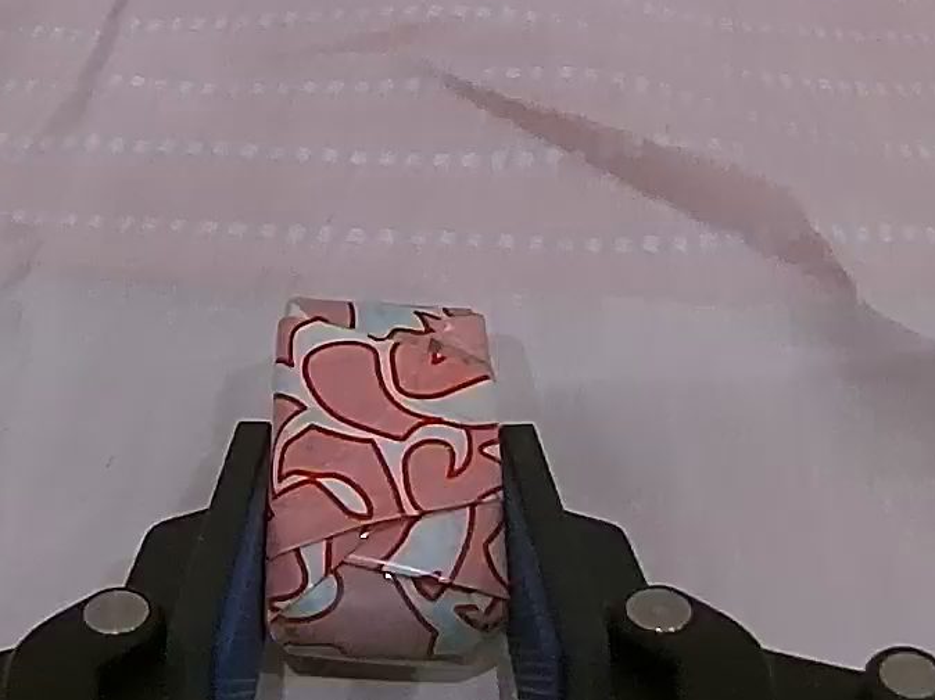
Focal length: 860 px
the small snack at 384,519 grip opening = 3 cm
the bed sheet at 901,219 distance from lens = 16 cm
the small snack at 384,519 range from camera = 10 cm
